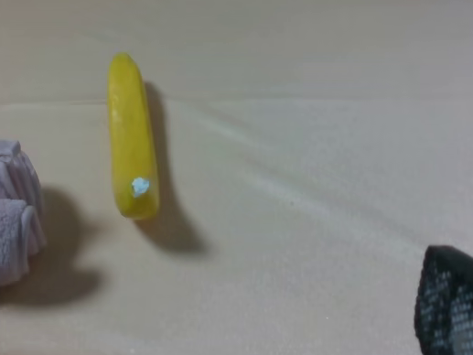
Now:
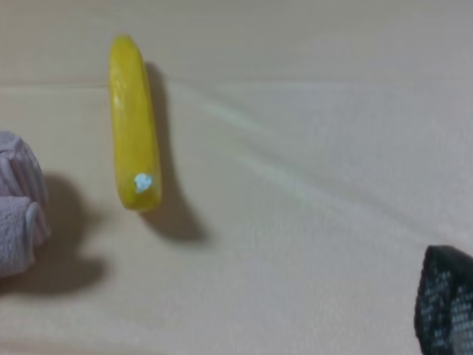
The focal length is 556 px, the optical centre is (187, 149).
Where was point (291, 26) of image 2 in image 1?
[287, 48]
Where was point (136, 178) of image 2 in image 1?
[134, 183]
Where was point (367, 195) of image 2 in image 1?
[366, 207]
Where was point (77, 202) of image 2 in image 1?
[74, 214]
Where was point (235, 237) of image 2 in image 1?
[234, 248]
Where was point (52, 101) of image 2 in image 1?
[51, 117]
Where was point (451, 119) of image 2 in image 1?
[448, 135]
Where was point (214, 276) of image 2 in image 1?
[212, 287]
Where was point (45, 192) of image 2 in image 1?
[42, 201]
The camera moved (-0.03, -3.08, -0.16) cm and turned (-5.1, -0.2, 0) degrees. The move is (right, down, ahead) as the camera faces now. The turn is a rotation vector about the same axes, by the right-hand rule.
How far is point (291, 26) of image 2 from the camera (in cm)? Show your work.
Match in image 1: (287, 48)
Lens distortion: small
Without the rotation = (287, 48) rotated by (5.1, 0.2, 0) degrees = (291, -4)
Shift in y = -4 - 26 = -30 px
Pixels from centre = -4 - 149 = -153 px
Depth = (focal length × move down - pixels from centre × move ahead) / shift = (556 × (-3.08) - (-153) × (-0.16)) / (-30) = (-1712.48 - 24.48) / (-30) = -1736.96 / (-30) = 57.9 cm
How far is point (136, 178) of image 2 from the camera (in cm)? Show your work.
Match in image 1: (134, 183)
Lens distortion: small
Without the rotation = (134, 183) rotated by (5.1, 0.2, 0) degrees = (136, 133)
Shift in y = 133 - 178 = -45 px
Pixels from centre = 133 - 149 = -16 px
Depth = (focal length × move down - pixels from centre × move ahead) / shift = (556 × (-3.08) - (-16) × (-0.16)) / (-45) = (-1712.48 - 2.56) / (-45) = -1715.04 / (-45) = 38.1 cm
